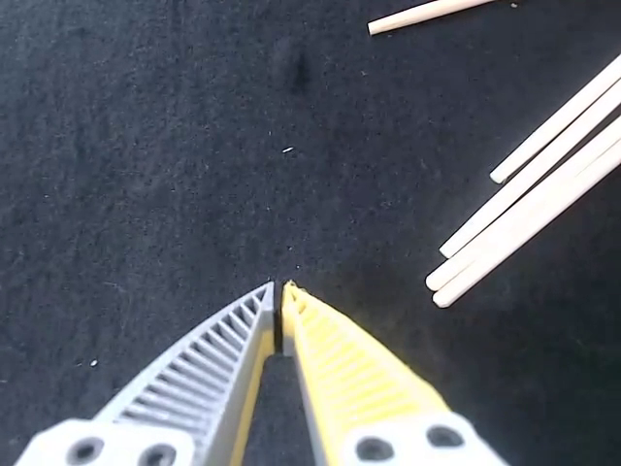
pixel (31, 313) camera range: 184 millimetres.
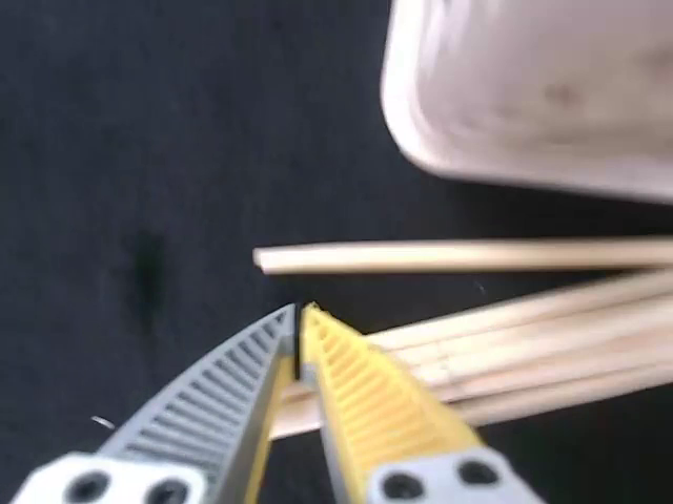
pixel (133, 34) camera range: 109 millimetres.
